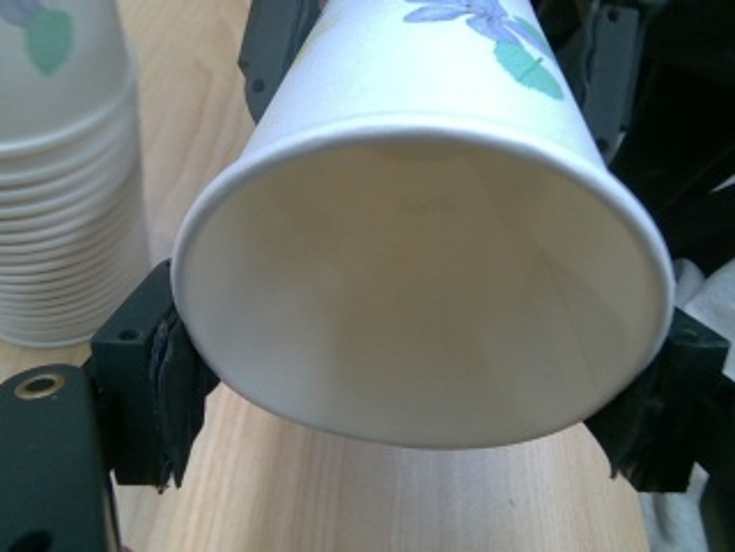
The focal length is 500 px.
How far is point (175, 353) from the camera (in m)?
0.08
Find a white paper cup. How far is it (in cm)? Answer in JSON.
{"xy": [451, 341], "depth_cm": 9.6}
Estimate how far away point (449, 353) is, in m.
0.10
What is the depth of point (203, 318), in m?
0.08
